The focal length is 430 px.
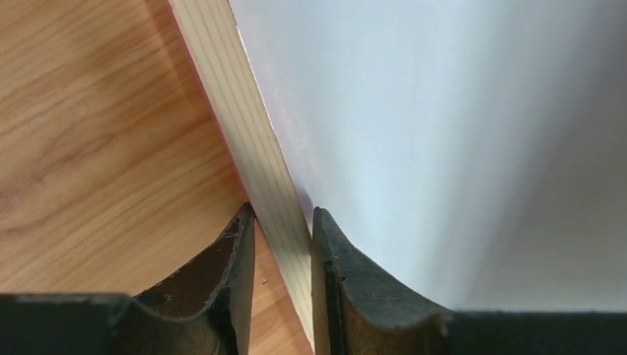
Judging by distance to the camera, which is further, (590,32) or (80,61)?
(590,32)

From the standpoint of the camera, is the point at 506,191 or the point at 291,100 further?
the point at 506,191

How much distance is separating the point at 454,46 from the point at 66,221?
0.15 meters

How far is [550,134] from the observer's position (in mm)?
194

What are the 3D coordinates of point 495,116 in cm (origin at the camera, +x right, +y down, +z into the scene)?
(7.4, -2.5, 17.7)

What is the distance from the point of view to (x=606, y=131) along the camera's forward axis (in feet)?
0.68

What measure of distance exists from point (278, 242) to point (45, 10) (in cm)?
9.8

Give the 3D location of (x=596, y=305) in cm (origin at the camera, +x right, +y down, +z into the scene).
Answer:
(16.1, 7.3, 25.2)

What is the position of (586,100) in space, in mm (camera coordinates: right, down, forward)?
(121, -34, 194)

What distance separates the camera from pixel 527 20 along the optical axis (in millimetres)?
166

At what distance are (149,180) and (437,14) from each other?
11.3cm

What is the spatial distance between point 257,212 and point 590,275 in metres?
0.20

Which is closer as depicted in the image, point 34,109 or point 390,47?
point 34,109

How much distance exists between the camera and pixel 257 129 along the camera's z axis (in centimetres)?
13.0

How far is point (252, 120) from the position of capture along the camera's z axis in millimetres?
128

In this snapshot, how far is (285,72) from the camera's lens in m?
0.14

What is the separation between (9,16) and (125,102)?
3.6 cm

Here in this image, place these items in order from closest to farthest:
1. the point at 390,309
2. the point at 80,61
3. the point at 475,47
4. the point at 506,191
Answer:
the point at 390,309
the point at 80,61
the point at 475,47
the point at 506,191

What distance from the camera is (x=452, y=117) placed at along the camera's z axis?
169 mm

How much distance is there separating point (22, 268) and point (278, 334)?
0.327 feet

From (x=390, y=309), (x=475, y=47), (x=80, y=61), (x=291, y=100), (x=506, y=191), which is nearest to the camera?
(x=390, y=309)

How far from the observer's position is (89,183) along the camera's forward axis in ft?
0.42

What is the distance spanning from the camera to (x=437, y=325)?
40 millimetres
